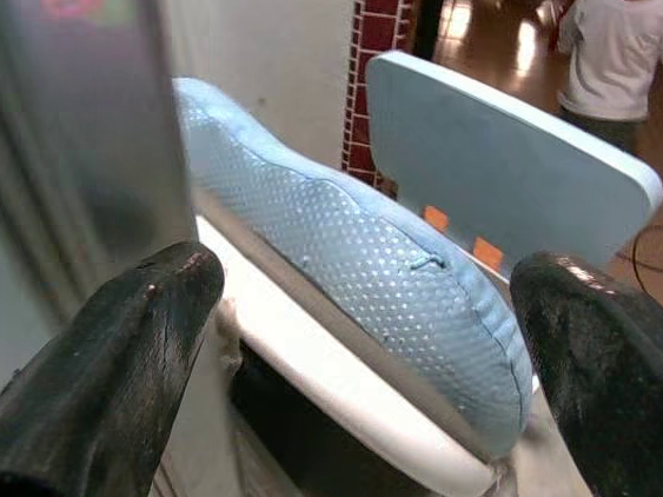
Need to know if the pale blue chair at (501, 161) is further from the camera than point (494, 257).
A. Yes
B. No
B
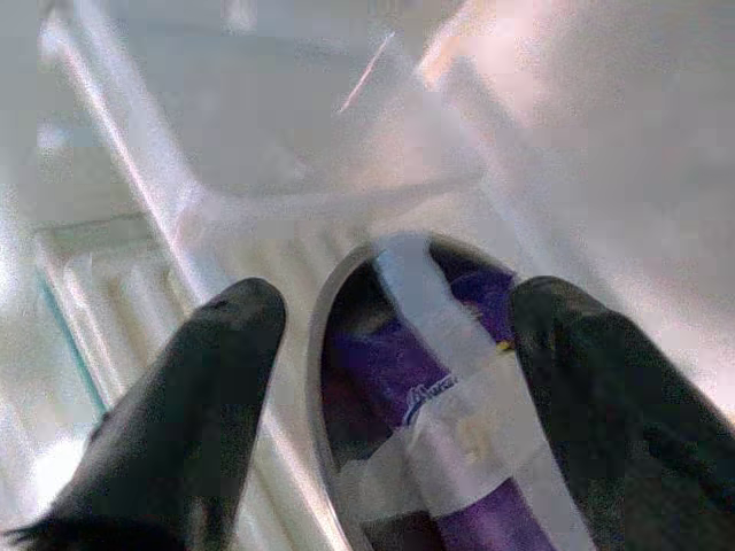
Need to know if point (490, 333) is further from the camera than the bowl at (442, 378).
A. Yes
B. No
A
